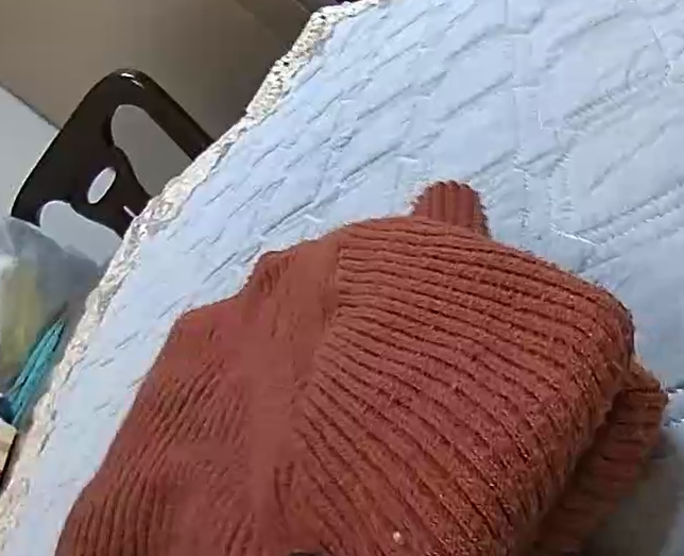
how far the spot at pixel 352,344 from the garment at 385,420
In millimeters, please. Approximately 29 mm
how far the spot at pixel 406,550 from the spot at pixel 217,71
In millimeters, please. Approximately 1254 mm
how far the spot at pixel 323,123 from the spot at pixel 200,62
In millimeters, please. Approximately 909 mm
